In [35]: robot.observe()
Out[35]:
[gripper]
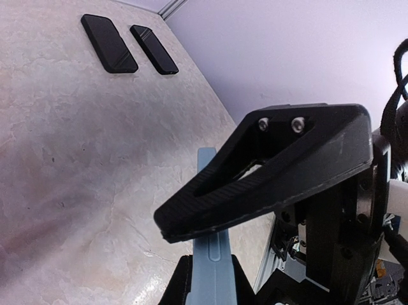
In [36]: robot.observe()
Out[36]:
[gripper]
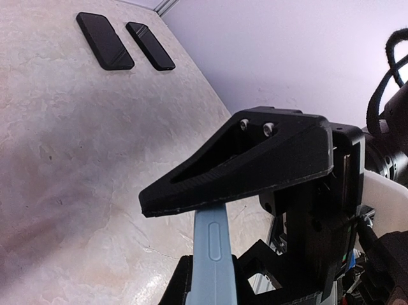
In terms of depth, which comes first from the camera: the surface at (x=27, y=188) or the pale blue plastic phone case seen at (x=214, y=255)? pale blue plastic phone case seen at (x=214, y=255)
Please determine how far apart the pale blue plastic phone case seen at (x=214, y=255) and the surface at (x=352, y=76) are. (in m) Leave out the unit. 0.700
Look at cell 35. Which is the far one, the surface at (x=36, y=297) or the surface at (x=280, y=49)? surface at (x=280, y=49)
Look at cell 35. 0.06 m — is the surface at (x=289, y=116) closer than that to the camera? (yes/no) No
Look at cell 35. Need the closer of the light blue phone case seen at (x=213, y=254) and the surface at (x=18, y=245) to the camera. light blue phone case seen at (x=213, y=254)
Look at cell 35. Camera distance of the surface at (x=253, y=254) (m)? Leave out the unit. 0.409
